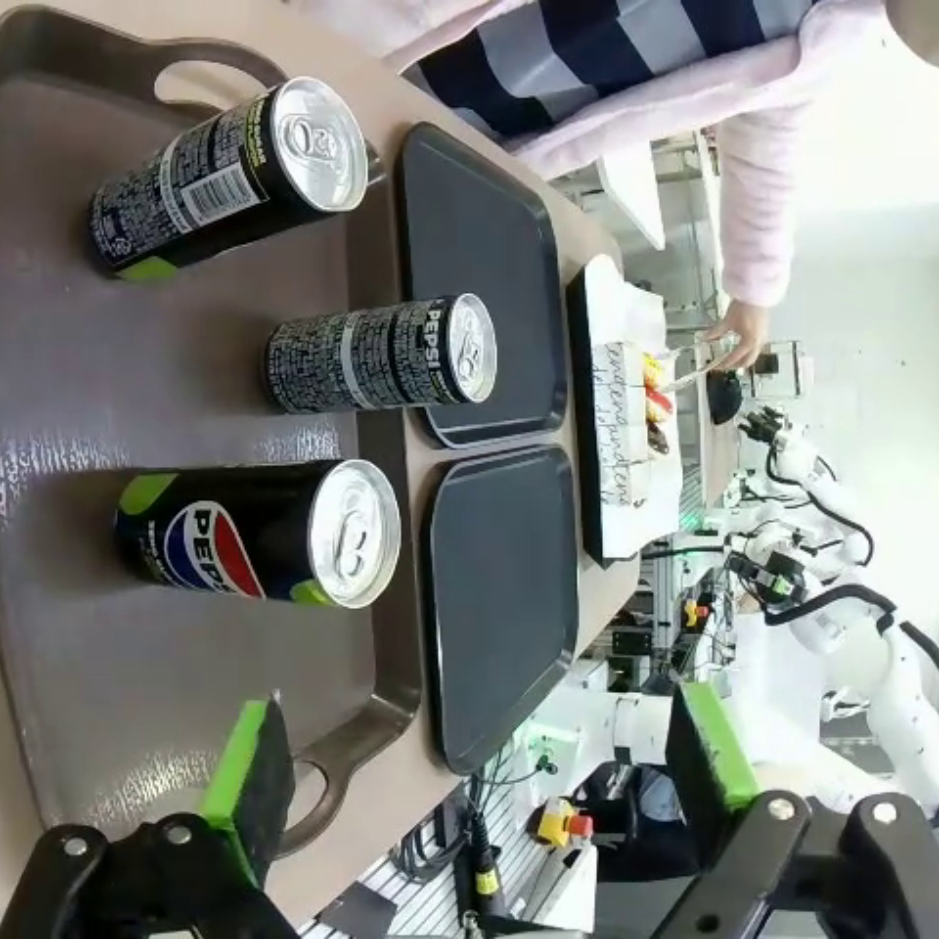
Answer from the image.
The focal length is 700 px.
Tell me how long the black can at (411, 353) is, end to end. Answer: approx. 4.7 in
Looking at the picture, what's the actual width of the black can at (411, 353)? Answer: approx. 1.8 in
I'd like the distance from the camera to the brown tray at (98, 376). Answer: approx. 10.7 in
